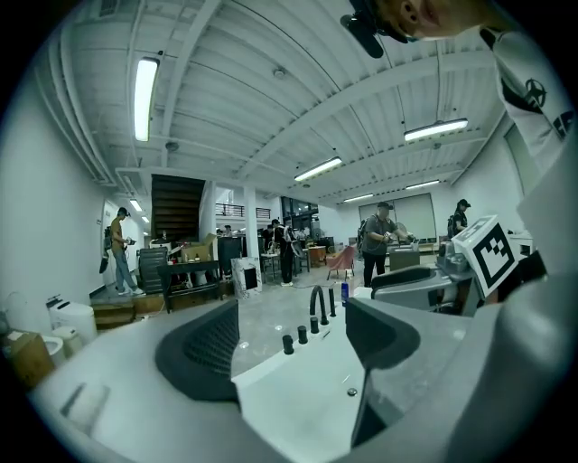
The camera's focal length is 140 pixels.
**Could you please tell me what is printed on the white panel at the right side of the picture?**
A black-and-white square marker pattern

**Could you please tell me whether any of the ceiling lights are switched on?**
Yes, they are on.

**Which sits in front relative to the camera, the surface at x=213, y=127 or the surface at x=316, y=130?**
the surface at x=213, y=127

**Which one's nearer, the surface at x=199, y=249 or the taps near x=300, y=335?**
the taps near x=300, y=335

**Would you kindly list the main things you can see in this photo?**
In view are a white basin with black fittings, several people, a staircase, chairs, tables, a white panel with a square marker, and ceiling lights.

